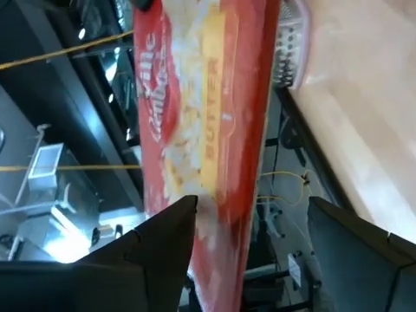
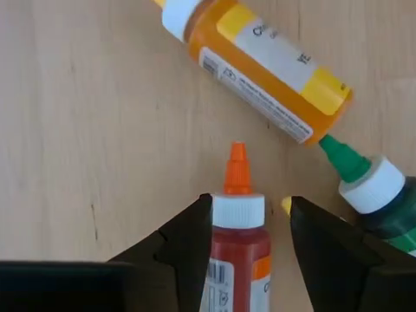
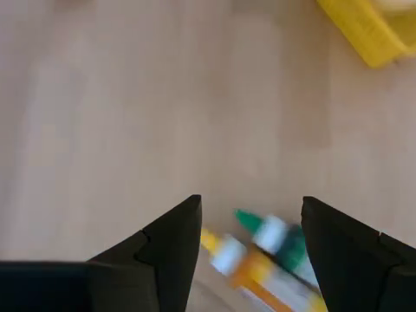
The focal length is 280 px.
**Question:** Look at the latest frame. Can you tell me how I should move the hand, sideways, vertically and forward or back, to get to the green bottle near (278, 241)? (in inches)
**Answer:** 1.2 in to the right, 3.0 in down, 3.2 in forward

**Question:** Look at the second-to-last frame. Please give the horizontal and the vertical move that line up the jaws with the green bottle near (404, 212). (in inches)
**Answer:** 2.7 in to the right, 0.4 in down

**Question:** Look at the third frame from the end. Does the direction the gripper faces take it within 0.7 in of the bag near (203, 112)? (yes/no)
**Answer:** no

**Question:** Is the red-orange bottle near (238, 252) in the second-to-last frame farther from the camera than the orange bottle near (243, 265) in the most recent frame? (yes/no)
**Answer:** no

